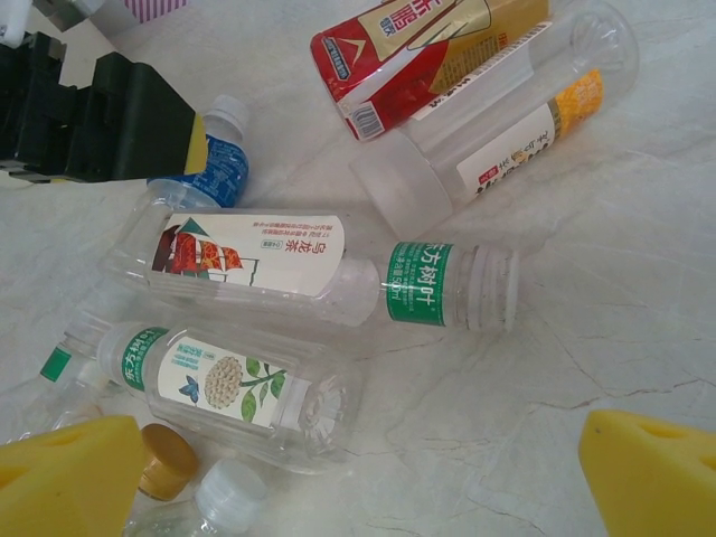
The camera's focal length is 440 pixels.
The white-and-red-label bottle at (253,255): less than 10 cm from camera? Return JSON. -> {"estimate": false}
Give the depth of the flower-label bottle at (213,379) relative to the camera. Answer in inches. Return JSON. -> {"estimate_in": 8.2}
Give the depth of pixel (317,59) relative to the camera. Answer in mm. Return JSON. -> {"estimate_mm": 274}
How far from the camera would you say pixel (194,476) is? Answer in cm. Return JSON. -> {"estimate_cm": 24.4}
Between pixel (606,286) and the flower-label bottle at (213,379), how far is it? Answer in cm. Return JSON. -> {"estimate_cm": 19.6}
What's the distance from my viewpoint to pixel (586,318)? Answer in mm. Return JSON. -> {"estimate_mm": 211}
